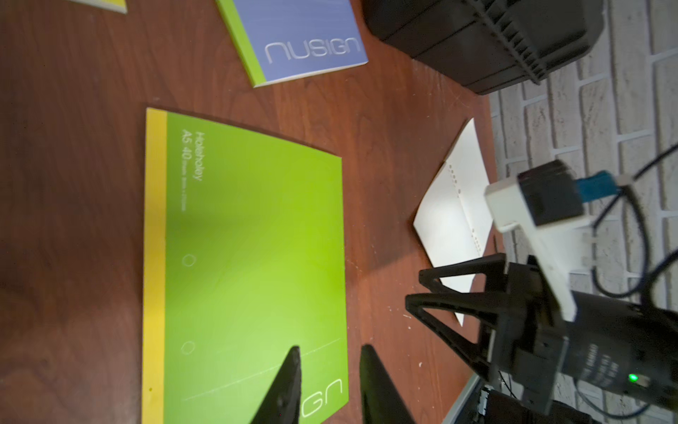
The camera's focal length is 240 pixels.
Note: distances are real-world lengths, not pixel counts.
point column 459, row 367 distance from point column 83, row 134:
510 mm
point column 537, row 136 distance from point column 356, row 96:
536 mm
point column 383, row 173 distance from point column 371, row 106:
74 mm
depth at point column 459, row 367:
391 mm
